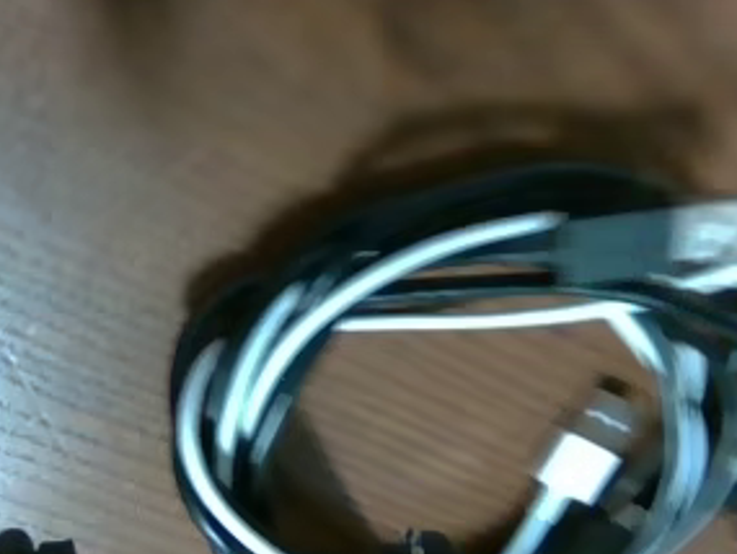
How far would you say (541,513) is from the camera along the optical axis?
8.16 inches

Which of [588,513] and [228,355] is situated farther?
[588,513]

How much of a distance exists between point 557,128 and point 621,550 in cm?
10.2

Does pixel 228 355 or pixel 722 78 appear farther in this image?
pixel 722 78

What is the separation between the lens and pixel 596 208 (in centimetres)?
16.7

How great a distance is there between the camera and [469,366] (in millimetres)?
190

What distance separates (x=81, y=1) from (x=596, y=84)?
0.10 m

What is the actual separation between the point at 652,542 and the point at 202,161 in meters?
0.14

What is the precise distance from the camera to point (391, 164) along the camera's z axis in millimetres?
163

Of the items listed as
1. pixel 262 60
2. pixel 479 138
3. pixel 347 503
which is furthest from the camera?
pixel 347 503

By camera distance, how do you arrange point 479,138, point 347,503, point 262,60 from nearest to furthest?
1. point 262,60
2. point 479,138
3. point 347,503

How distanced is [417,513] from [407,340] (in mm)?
48

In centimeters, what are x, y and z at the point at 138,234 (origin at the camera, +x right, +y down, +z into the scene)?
(-4.2, -0.8, 15.0)

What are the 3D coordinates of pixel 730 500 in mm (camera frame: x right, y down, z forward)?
(90, 57, 230)

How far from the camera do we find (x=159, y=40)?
0.14 meters

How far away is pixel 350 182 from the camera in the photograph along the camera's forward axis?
0.531 ft

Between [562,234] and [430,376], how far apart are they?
0.04m

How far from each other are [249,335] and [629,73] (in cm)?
9.1

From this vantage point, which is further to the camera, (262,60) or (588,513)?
(588,513)

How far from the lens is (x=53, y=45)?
13.1 centimetres

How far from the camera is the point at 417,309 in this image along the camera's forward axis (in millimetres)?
172

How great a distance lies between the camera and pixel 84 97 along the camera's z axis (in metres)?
0.14

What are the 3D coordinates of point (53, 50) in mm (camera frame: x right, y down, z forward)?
(-52, -37, 132)
